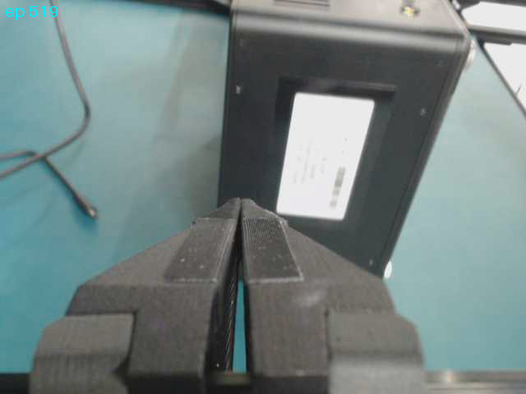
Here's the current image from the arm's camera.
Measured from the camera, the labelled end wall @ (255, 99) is 277 mm away.
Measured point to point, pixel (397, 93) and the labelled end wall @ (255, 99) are 74 mm apart.
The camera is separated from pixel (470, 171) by 509 mm.
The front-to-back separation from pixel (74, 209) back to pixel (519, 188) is 70 mm.
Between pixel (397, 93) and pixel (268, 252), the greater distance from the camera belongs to pixel (397, 93).
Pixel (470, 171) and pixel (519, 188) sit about 46 mm from each other.
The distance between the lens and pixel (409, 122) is 281 mm.
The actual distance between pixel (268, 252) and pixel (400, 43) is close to 186 mm.
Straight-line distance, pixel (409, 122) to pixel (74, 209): 274 mm.
